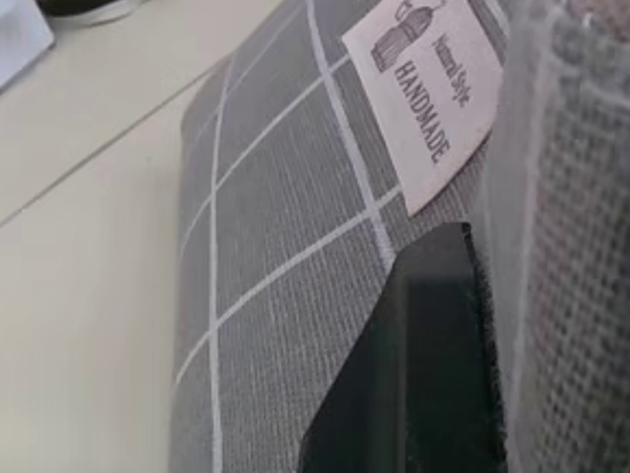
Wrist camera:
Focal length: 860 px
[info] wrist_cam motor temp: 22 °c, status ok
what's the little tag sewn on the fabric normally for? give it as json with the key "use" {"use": "showing the brand or how the item was made"}
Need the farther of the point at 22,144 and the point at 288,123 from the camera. The point at 22,144.
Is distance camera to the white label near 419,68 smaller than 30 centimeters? Yep.
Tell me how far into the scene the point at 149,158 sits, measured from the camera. 27.0 centimeters.
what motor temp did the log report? 22 °c
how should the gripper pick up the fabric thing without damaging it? grip the cloth gently, avoid pulling the tag
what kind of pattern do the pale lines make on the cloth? a grid of checks
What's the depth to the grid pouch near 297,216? 14.6 centimeters.
